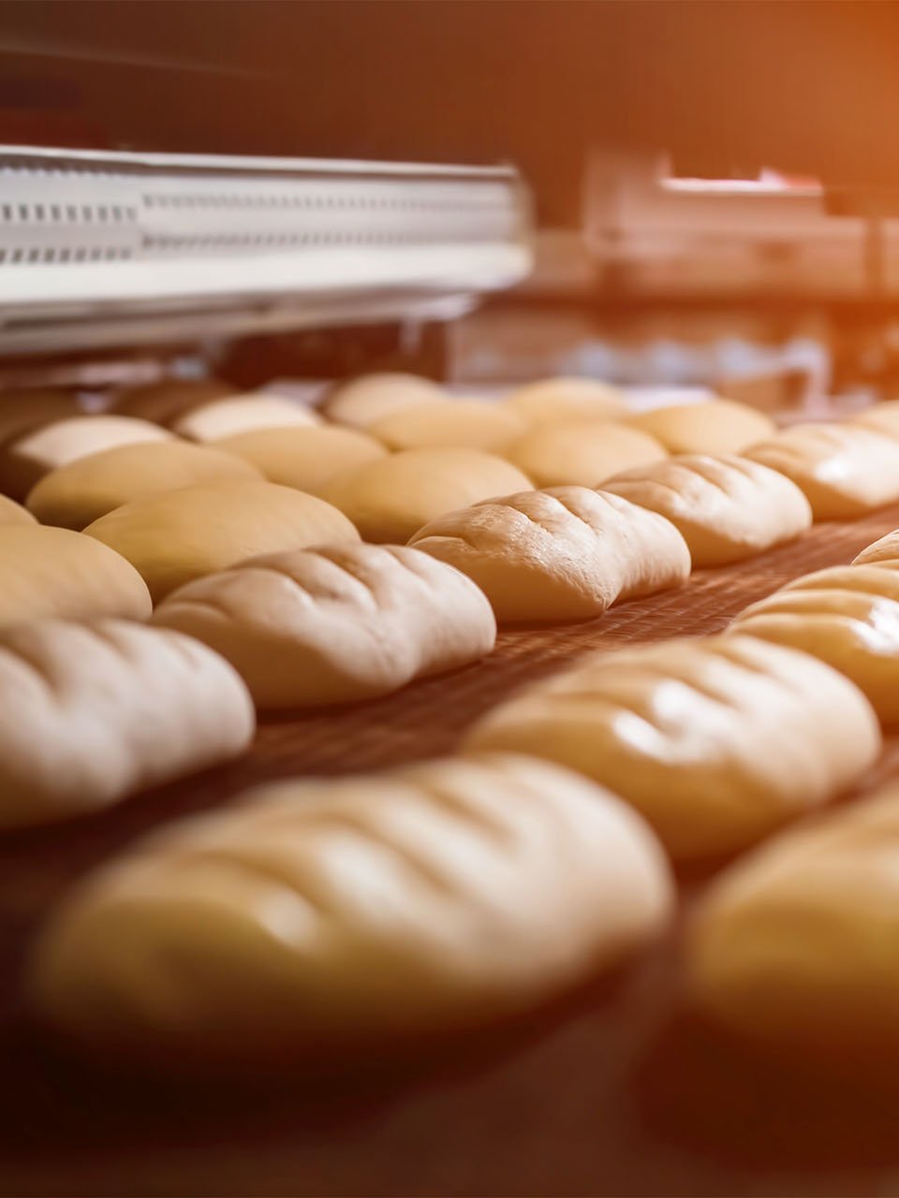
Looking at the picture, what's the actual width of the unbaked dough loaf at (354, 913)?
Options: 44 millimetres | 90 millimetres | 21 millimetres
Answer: 90 millimetres
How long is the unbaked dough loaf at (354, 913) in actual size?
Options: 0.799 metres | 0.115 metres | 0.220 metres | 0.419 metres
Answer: 0.220 metres
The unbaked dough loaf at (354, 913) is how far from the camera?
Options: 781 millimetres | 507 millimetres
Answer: 781 millimetres
